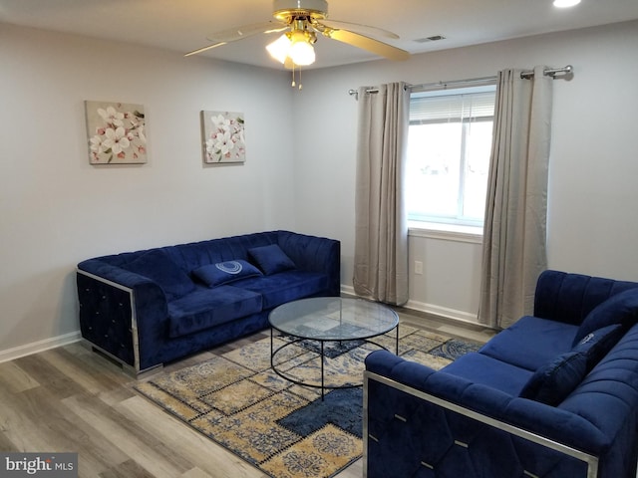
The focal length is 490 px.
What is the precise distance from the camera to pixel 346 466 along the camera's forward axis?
2.42 m

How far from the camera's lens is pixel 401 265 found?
468cm

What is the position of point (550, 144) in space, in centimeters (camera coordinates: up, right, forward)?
(73, 179, 379)

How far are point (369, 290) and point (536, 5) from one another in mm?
2914

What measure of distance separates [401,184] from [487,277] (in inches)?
45.0

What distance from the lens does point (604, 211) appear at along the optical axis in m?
3.61

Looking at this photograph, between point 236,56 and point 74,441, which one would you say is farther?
point 236,56

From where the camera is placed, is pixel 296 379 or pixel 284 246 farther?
pixel 284 246

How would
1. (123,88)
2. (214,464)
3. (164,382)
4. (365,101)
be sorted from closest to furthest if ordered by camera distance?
1. (214,464)
2. (164,382)
3. (123,88)
4. (365,101)

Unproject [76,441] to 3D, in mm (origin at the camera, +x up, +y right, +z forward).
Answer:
(-1086, -1300, 2627)

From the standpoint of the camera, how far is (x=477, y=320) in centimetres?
436

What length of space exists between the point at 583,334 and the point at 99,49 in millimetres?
3907

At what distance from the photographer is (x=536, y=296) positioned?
131 inches

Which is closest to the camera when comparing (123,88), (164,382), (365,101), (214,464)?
(214,464)

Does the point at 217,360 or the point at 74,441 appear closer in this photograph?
the point at 74,441

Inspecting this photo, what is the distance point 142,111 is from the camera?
4.12 metres

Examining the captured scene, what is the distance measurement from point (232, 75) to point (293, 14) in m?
2.63

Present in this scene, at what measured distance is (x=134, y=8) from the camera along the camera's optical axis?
294 cm

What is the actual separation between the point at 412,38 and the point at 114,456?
3412 mm

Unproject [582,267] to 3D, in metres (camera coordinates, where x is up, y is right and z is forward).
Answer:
(-0.22, 2.02, 3.75)

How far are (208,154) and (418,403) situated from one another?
3434 millimetres

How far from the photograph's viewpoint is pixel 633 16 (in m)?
3.23

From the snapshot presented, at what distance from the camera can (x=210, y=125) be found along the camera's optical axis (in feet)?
15.2
